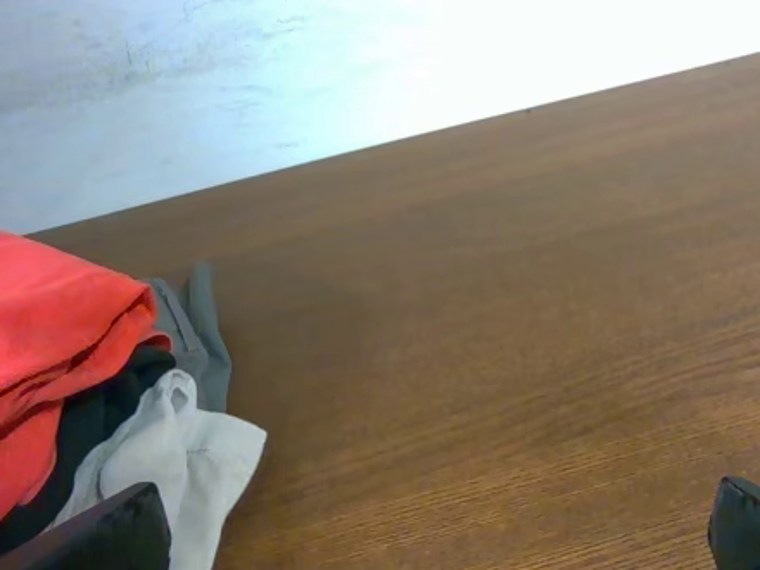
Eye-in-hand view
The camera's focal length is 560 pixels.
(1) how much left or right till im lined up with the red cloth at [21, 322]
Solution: 5.4 in left.
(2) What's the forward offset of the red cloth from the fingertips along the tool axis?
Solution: ~3.6 in.
